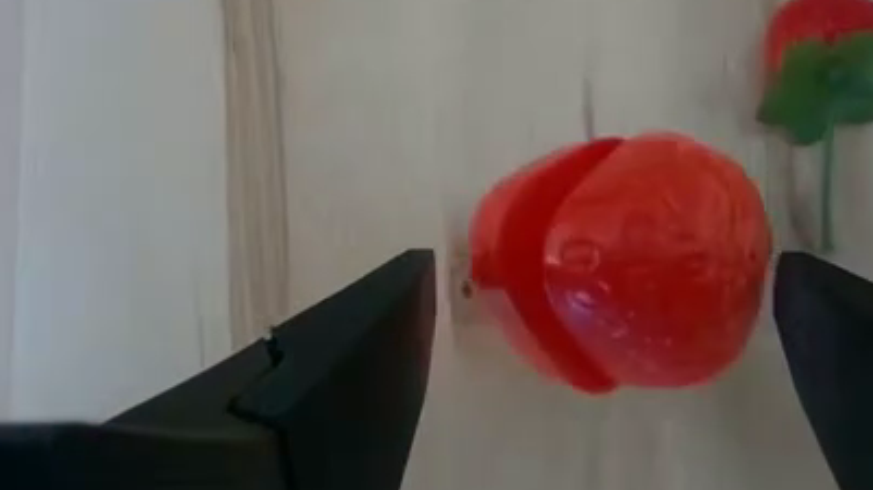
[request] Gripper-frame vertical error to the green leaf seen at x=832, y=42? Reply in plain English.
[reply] For the arm to point straight at the green leaf seen at x=832, y=42, its up/down shift in the gripper's frame is 3.1 centimeters up.
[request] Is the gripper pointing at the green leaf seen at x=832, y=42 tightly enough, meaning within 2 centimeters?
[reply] No.
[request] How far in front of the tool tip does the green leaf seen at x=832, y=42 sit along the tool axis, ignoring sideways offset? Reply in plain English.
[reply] The green leaf seen at x=832, y=42: 3.2 centimeters.
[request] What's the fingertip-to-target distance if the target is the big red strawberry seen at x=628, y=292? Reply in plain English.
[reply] About 1.2 centimeters from the big red strawberry seen at x=628, y=292.
